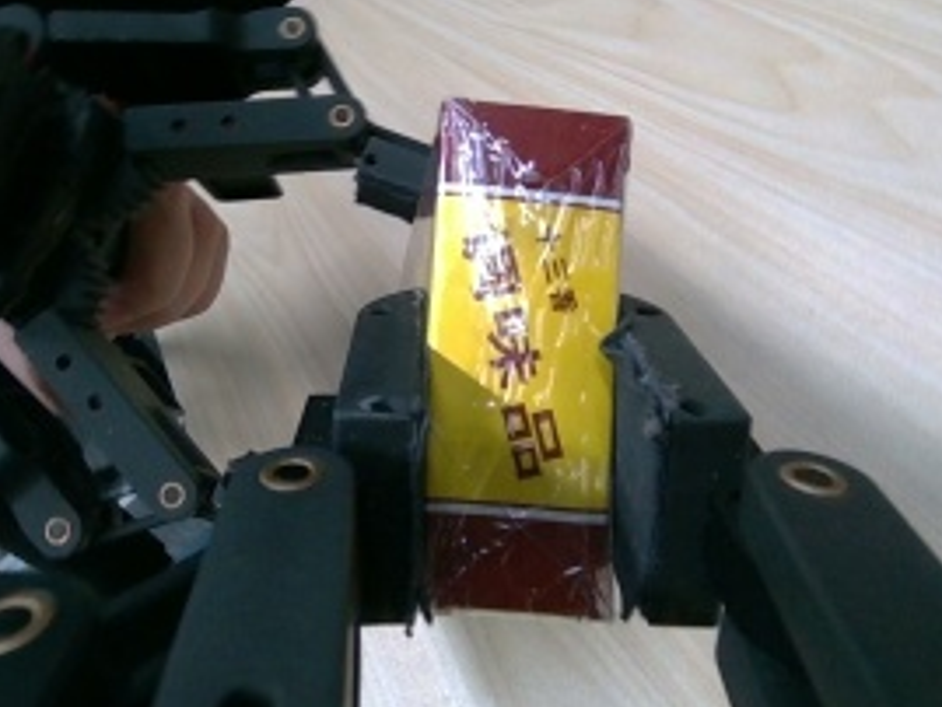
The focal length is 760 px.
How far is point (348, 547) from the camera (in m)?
0.060
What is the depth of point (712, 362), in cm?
20.7
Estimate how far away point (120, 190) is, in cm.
15.8
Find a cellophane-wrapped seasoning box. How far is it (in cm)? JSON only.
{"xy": [530, 169], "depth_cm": 9.4}
